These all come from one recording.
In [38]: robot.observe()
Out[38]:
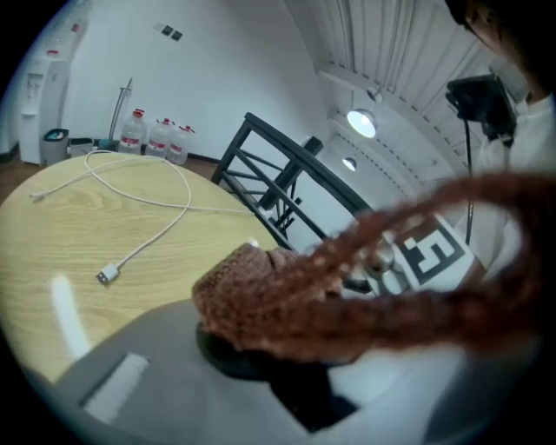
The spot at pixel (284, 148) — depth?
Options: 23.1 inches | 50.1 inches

23.1 inches

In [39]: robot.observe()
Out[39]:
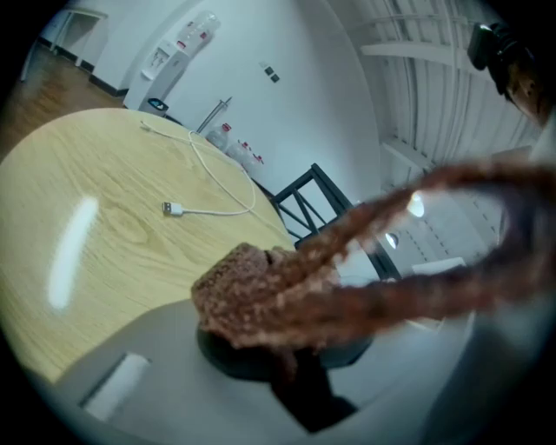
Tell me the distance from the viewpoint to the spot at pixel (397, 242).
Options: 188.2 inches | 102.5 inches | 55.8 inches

102.5 inches

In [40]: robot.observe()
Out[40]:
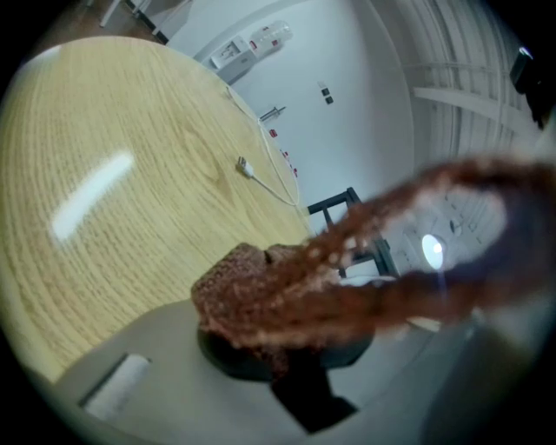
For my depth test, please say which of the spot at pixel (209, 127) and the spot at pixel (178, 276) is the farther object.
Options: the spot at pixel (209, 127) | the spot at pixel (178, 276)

the spot at pixel (209, 127)

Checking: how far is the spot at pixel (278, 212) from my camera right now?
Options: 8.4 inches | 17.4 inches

8.4 inches

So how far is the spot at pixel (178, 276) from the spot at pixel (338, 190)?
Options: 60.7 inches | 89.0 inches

89.0 inches

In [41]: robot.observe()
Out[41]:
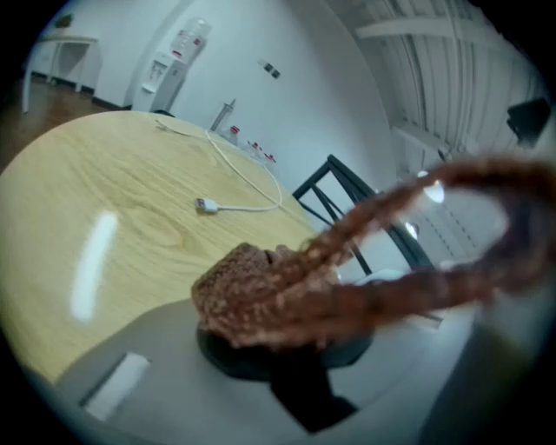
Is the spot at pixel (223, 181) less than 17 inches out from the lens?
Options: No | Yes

Yes

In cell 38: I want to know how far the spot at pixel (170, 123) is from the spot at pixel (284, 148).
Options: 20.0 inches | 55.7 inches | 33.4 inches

55.7 inches

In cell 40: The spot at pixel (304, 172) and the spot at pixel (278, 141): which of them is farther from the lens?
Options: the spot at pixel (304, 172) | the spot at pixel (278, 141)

the spot at pixel (304, 172)

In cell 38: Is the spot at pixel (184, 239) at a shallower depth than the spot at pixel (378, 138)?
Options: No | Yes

Yes

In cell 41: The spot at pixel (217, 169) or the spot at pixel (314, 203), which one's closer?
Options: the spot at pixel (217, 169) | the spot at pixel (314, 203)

the spot at pixel (217, 169)

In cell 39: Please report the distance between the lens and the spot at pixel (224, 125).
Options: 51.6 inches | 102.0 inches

51.6 inches

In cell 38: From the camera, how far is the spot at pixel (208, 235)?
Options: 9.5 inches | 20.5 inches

9.5 inches

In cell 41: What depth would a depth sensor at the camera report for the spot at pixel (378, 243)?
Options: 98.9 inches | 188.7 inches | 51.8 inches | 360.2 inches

98.9 inches

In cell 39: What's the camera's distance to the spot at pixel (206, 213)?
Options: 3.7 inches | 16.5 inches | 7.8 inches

7.8 inches

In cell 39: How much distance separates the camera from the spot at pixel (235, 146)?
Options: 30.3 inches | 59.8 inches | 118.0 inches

59.8 inches

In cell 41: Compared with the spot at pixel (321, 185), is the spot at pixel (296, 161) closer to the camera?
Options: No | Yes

Yes

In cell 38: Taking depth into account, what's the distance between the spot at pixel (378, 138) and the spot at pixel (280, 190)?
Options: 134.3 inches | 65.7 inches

134.3 inches

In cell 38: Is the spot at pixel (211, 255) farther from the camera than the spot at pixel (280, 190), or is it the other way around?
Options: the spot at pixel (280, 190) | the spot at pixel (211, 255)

the spot at pixel (280, 190)

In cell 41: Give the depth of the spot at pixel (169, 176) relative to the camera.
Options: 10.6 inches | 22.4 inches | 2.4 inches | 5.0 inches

5.0 inches

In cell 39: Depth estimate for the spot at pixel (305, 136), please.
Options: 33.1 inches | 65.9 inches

65.9 inches

